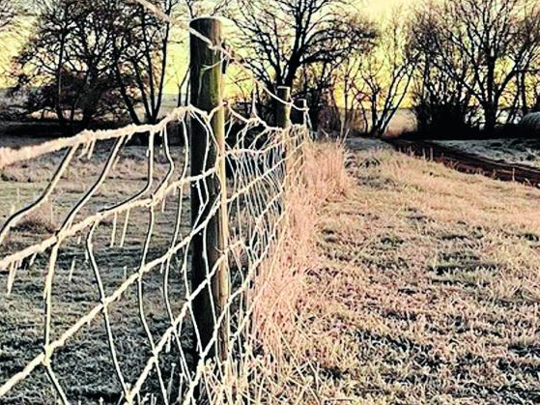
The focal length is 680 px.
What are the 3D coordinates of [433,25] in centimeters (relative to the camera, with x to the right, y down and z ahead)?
(757, -814, 3158)

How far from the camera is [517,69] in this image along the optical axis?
1188 inches

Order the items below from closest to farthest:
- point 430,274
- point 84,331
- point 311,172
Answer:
point 84,331 → point 430,274 → point 311,172

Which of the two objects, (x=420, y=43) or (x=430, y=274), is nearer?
(x=430, y=274)

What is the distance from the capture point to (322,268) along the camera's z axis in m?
4.45

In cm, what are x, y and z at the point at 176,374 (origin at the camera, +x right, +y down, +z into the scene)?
(-37, 69, 272)

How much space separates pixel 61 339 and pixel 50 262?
149 millimetres

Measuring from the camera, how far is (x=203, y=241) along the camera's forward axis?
6.83 ft

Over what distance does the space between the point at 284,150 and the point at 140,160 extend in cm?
984

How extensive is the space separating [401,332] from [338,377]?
2.09ft

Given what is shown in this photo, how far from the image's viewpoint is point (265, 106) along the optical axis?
7069mm

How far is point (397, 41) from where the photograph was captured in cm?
3330

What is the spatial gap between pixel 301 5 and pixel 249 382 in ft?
98.7

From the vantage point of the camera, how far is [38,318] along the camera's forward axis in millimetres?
3680

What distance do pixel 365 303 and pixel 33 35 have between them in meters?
20.9

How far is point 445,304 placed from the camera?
373cm

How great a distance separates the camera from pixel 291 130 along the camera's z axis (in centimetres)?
615

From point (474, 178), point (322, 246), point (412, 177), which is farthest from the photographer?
point (474, 178)

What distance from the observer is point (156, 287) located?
4254mm

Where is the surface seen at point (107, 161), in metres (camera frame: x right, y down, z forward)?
(-0.31, -0.08, 1.34)

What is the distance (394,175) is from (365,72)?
23.3 m

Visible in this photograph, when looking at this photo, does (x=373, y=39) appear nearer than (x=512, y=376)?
No

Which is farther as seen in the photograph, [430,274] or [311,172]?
[311,172]
